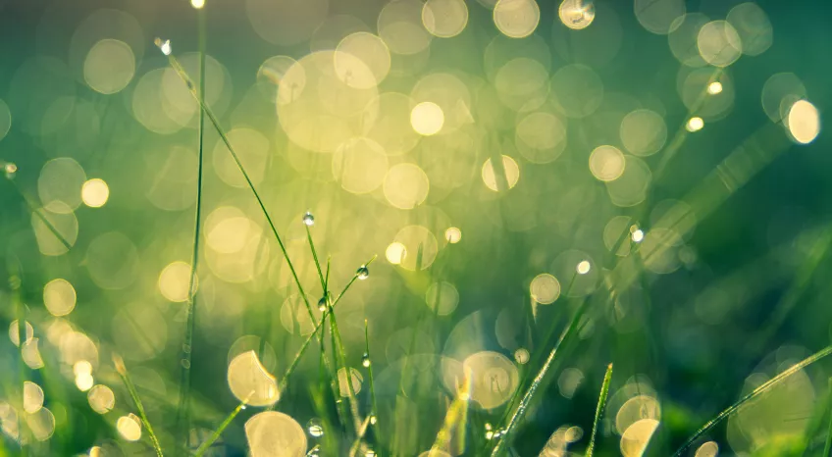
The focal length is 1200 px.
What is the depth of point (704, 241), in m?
0.366
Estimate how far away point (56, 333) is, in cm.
29.4
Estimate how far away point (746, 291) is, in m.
0.324
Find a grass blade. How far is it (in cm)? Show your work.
Position in the image: (193, 258)
Edges: (182, 440), (202, 8)
Apparent size = √((202 - 182)² + (440 - 8)²) = 432 px
True size ≈ 9.0 cm
Distance = focal length · true size / apparent size = 1200 · 9.0 / 432 = 25.0 cm
